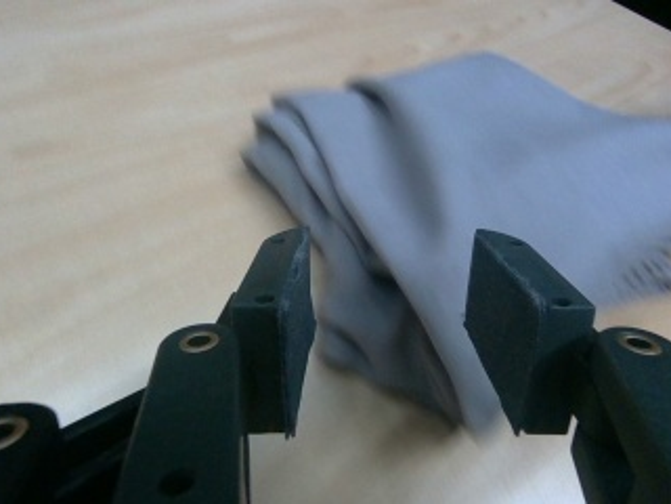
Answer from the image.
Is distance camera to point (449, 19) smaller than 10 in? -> No.
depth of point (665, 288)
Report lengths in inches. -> About 8.2 in.
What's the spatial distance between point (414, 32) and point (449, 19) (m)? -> About 0.045 m.
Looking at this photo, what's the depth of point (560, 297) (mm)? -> About 73 mm.
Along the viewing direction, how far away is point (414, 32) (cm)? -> About 33.7 cm.
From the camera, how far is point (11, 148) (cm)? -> About 21.1 cm.
